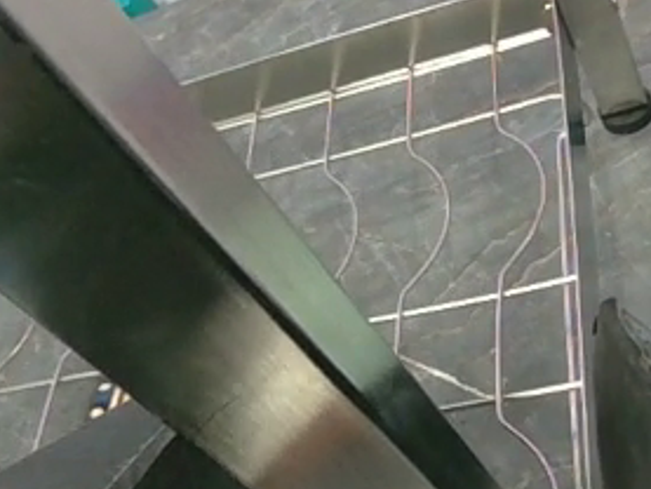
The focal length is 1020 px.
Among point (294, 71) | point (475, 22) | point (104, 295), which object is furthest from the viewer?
point (294, 71)

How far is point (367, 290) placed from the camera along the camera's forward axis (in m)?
0.44

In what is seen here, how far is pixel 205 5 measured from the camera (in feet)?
2.06

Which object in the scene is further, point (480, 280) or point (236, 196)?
point (480, 280)

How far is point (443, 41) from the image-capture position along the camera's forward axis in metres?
0.48

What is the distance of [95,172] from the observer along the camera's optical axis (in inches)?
2.80

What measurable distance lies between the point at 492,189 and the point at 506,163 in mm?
14

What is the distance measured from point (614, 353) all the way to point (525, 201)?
0.993ft

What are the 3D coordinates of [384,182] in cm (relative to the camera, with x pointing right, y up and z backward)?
(2.8, 2.9, -46.7)

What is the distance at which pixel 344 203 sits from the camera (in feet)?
1.55

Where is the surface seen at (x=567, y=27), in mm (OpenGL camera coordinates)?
(89, 80, -363)

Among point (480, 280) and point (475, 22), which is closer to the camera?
point (480, 280)

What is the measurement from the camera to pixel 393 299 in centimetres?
42.6

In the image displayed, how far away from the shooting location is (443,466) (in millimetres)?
107

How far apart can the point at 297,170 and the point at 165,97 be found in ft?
1.38

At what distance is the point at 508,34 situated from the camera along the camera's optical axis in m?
0.47

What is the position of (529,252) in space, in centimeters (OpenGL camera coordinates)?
(8.3, -0.3, -40.5)

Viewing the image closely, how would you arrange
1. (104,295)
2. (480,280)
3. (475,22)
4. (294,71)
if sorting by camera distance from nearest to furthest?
(104,295) → (480,280) → (475,22) → (294,71)

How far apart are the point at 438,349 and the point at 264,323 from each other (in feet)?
1.06

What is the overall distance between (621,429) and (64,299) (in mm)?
69

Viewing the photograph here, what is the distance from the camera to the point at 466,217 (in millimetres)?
431

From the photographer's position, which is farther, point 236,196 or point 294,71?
point 294,71

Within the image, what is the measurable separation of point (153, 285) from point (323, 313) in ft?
0.06
